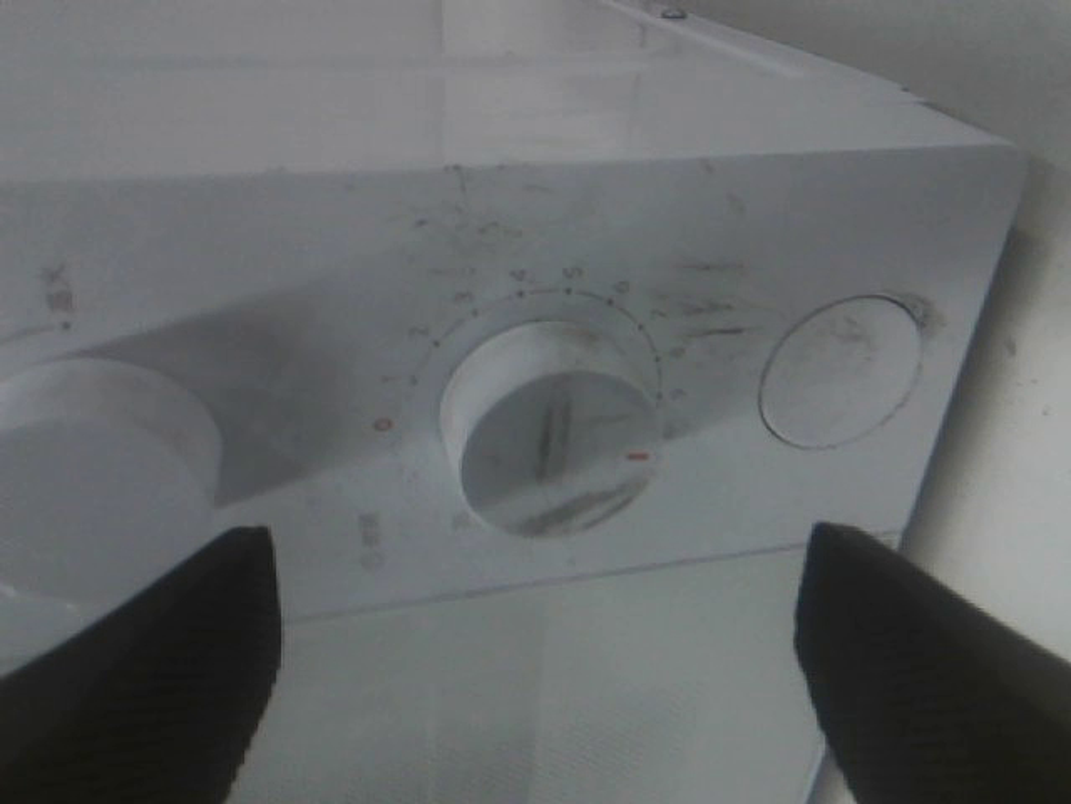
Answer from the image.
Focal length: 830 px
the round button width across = 3.4 cm
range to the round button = 16.6 cm
